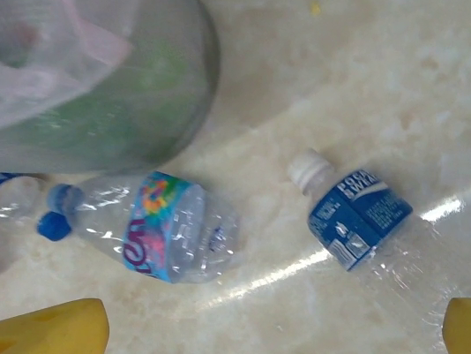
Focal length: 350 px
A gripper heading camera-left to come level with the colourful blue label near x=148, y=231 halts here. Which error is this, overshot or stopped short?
stopped short
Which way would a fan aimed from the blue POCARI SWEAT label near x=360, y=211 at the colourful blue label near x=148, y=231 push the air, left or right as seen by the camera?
left
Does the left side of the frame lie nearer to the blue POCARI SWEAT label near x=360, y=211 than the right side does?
no
